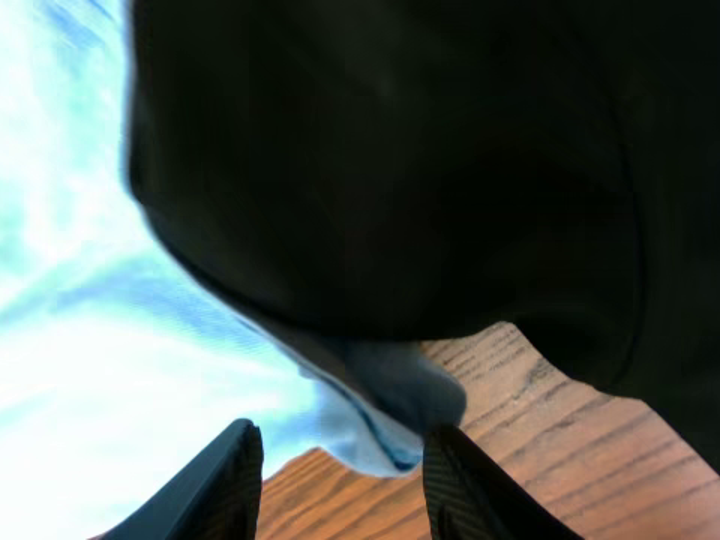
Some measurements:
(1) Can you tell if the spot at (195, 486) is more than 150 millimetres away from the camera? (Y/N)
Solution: N
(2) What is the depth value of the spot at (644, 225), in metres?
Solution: 0.110 metres or so.
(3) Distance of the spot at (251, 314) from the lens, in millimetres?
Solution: It's 135 millimetres away.
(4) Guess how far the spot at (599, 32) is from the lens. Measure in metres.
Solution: The spot at (599, 32) sits about 0.095 metres away.
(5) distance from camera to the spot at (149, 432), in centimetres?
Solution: Roughly 17.3 centimetres.
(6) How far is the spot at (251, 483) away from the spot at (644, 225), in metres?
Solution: Close to 0.099 metres.
